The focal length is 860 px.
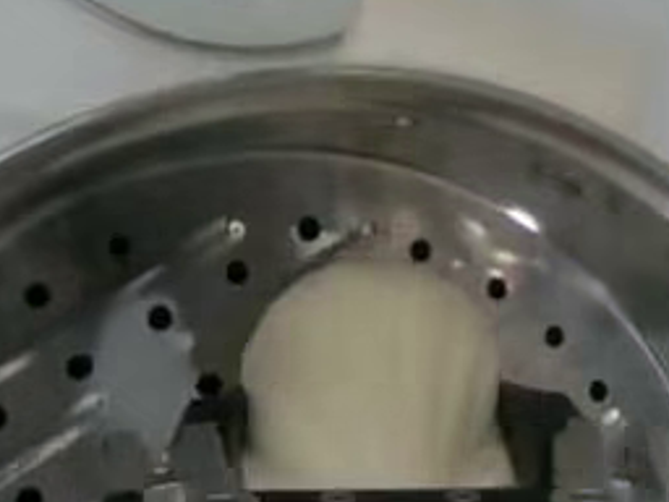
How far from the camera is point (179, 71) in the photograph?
0.392m

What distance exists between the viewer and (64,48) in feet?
1.251

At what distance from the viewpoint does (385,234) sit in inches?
10.17

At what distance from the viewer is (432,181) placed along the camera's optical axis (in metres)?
0.256

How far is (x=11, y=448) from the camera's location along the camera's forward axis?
0.250 meters

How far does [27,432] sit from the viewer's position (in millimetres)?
252

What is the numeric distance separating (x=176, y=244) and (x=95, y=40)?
0.172 m

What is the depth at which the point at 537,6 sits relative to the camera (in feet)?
1.444

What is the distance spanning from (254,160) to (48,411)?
0.094 meters

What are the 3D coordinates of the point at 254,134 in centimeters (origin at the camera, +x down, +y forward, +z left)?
(-3.3, 24.5, 2.3)

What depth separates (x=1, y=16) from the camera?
0.376m

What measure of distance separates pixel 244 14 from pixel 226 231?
0.592 feet

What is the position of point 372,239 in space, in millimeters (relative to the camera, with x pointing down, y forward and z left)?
(-4, 258, -11)

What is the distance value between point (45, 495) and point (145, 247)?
0.077m

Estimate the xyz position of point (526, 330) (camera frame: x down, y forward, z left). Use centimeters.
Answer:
(2.4, 26.6, -5.9)

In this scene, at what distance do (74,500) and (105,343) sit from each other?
0.046 metres

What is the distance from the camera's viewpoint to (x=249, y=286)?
0.257 meters
